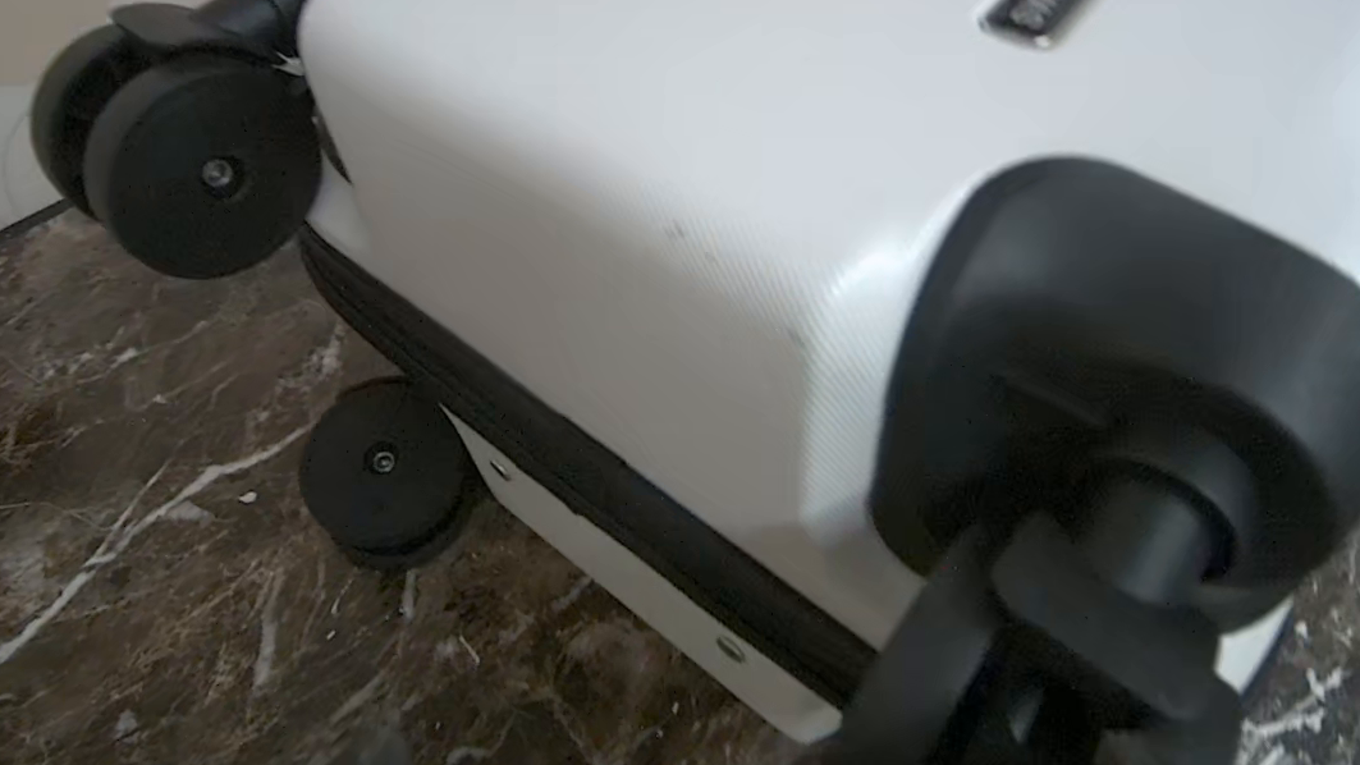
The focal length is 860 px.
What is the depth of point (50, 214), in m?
0.470
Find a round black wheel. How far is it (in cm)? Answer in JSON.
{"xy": [202, 149], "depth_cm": 22.2}
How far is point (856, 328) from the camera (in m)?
0.141
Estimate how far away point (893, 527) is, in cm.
16.7
